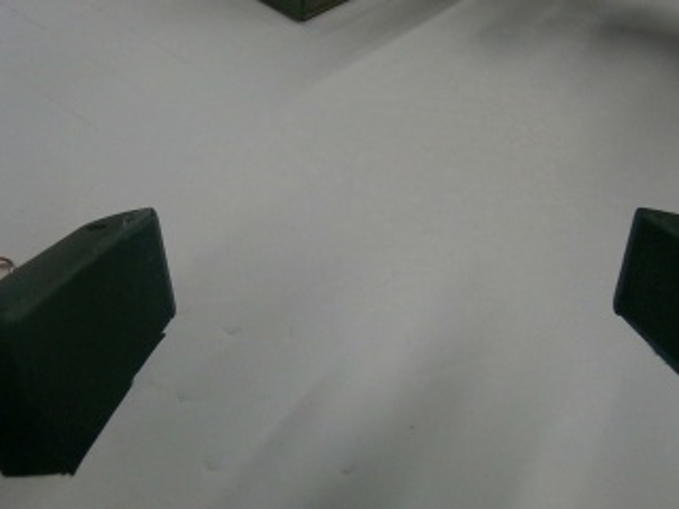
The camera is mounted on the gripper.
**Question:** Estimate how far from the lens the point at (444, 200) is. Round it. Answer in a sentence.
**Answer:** The depth is 8 inches.

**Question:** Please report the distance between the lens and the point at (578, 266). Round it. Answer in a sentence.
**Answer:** I'd say 7 inches.

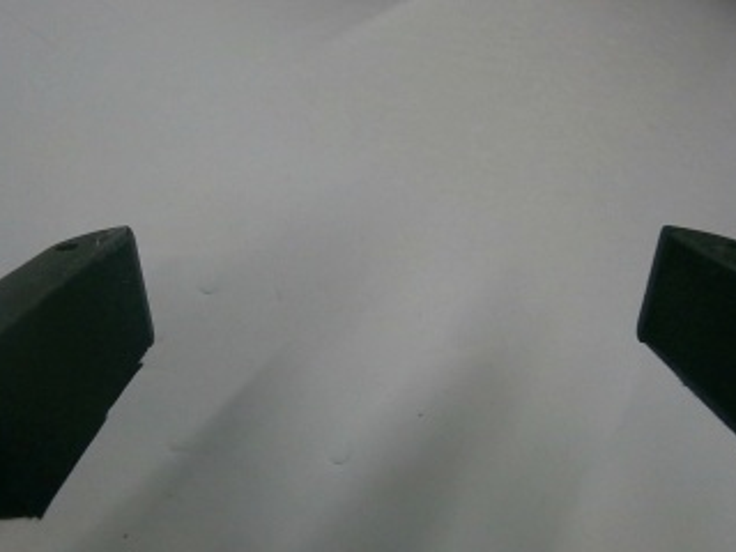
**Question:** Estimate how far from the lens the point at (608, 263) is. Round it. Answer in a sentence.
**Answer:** The depth is 7 inches.

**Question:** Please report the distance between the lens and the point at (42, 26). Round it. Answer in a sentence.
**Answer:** I'd say 7 inches.

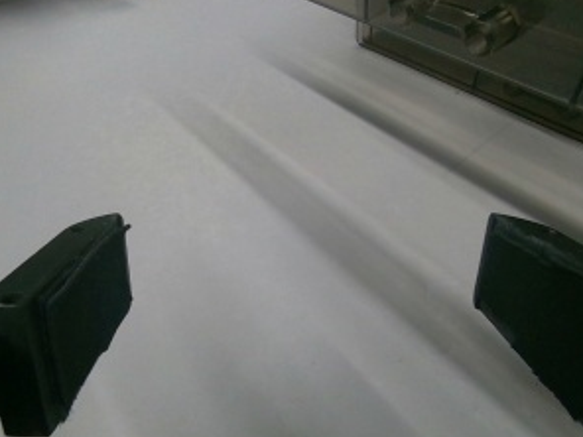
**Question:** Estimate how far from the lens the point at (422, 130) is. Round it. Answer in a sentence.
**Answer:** The depth is 8 inches.

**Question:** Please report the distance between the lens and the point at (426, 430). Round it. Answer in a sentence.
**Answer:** I'd say 5 inches.

